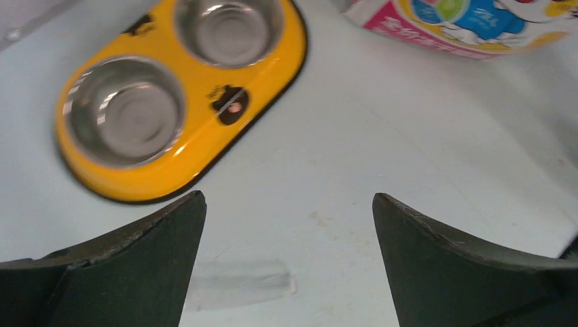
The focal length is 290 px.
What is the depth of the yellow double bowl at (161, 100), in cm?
35.4
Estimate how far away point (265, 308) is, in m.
0.36
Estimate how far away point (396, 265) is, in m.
0.12
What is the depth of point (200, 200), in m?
0.15
